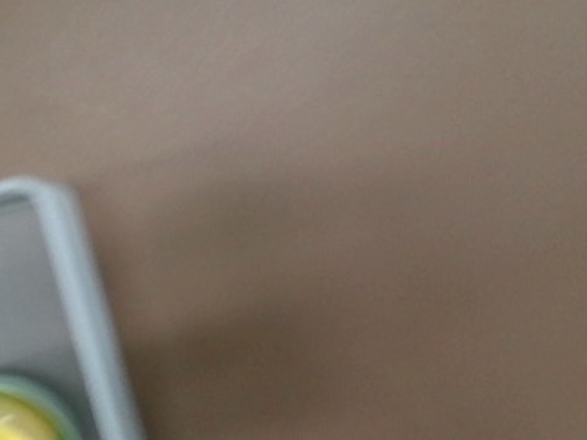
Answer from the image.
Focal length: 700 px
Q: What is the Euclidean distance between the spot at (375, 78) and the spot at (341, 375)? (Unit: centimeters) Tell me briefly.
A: Around 17.9 cm, point to point.
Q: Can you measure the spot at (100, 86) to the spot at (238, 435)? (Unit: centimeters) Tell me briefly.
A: About 22.8 cm.
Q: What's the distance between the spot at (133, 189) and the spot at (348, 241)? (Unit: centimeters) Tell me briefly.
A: approx 13.0 cm
